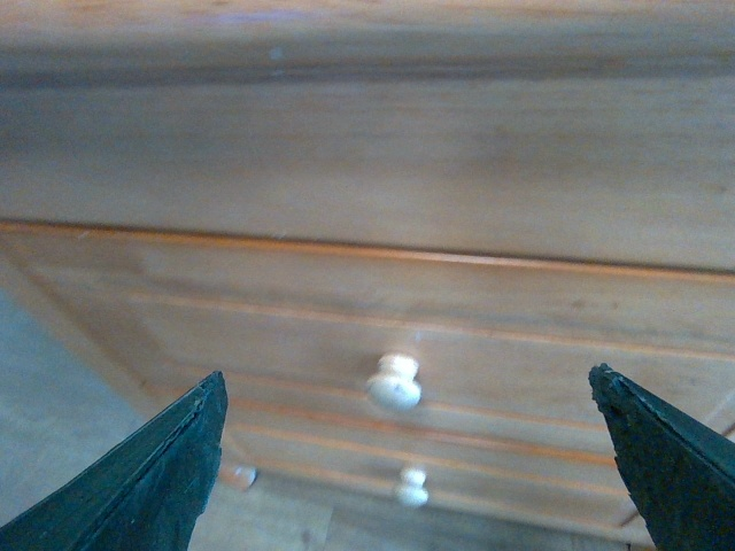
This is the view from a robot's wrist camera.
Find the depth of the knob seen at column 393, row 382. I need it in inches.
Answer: 8.0 inches.
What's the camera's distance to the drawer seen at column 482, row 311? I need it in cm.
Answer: 16.8 centimeters.
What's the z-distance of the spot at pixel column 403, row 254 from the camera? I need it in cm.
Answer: 15.4 centimeters.
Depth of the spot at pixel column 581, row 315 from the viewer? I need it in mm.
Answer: 159 millimeters.
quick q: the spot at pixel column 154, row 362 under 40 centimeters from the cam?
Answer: Yep.
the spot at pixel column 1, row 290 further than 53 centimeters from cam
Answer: Nope.
